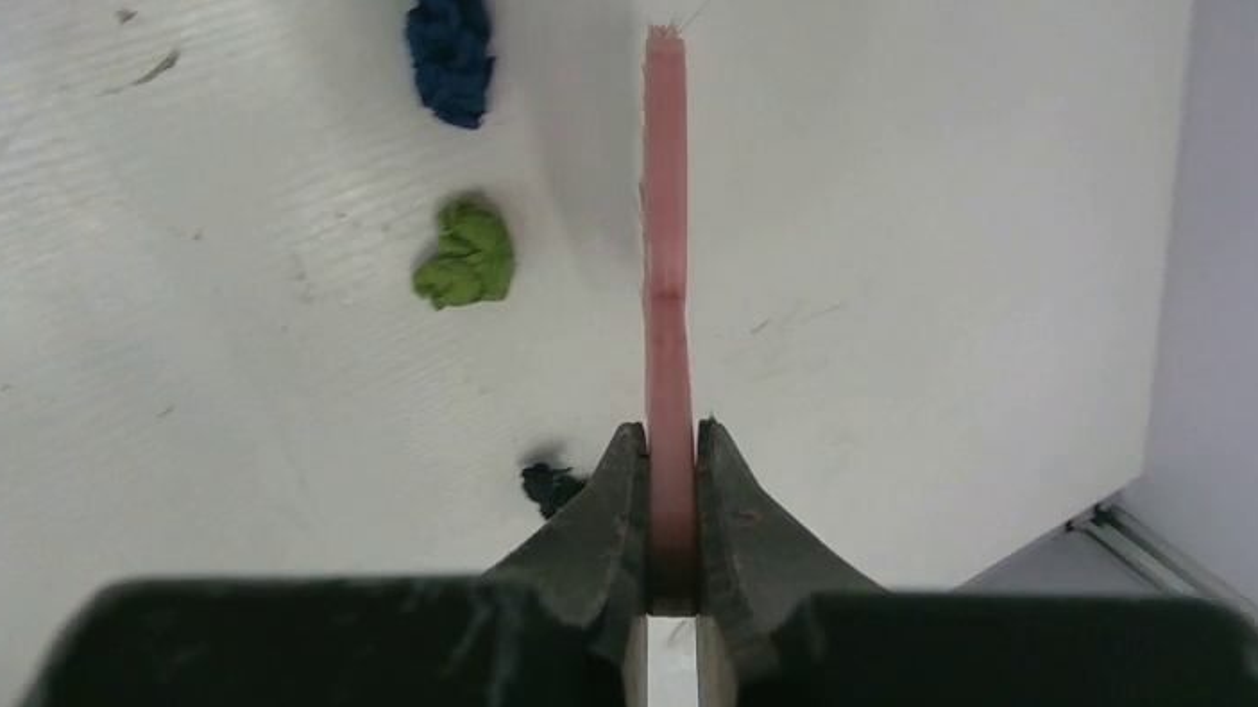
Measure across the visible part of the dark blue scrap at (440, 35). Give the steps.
True size ≈ 2.8 cm
Edges: (407, 38), (489, 31)
Size in the image = sqrt((489 - 407)^2 + (38 - 31)^2) = 82 px
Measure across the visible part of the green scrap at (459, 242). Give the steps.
True size ≈ 4.1 cm
Edges: (454, 199), (468, 302)
Size in the image = sqrt((468 - 454)^2 + (302 - 199)^2) = 104 px
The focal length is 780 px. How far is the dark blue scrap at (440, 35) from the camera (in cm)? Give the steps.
Depth = focal length * true size / size in the image = 780 * 2.8 / 82 = 26.6 cm
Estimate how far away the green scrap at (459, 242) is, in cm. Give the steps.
Depth = focal length * true size / size in the image = 780 * 4.1 / 104 = 30.7 cm
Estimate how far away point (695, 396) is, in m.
0.392
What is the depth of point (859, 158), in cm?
36.5
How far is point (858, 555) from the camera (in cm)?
50.2
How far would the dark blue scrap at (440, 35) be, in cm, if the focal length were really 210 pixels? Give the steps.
Depth = focal length * true size / size in the image = 210 * 2.8 / 82 = 7.2 cm
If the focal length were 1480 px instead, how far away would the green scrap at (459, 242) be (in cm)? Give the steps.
Depth = focal length * true size / size in the image = 1480 * 4.1 / 104 = 58.3 cm
